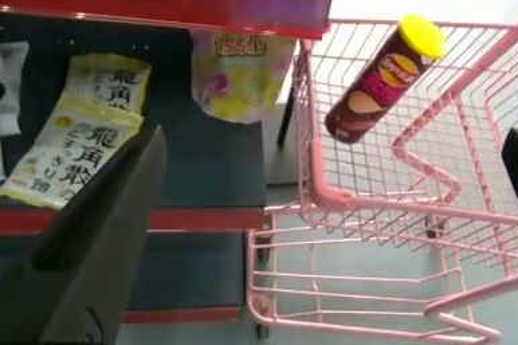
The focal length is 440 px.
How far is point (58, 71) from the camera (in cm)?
74.5
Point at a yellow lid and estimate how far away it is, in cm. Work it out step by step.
Pixel: (422, 36)
Edge pixels: (404, 17), (442, 55)
Apparent span = √((442 − 404)² + (55 − 17)²) = 54 px
Actual span ≈ 6.4 cm
Distance = focal length × actual span / apparent span = 440 × 6.4 / 54 = 52.1 cm
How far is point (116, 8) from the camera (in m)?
0.318
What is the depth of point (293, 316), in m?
1.084
